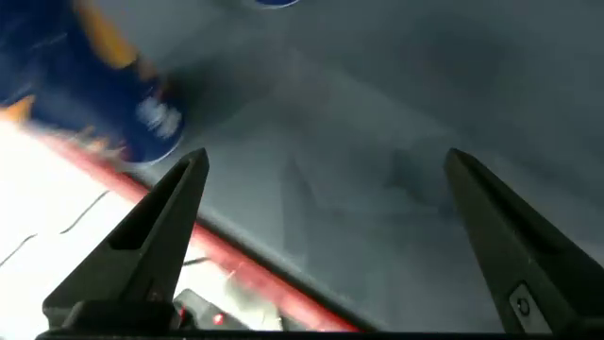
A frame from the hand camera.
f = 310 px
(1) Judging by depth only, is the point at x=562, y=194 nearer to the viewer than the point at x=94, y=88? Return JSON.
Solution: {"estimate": false}
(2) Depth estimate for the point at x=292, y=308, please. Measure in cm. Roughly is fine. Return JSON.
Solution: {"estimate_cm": 19}
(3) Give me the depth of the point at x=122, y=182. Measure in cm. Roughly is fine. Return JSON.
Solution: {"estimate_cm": 21}
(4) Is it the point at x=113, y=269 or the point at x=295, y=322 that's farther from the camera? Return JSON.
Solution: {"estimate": "point at x=295, y=322"}
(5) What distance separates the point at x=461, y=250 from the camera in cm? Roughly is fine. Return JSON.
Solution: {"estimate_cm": 18}
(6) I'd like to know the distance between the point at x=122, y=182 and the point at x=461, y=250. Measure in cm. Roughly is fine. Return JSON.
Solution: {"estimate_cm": 22}
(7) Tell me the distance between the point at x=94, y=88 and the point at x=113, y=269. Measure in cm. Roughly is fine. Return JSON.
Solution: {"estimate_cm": 10}
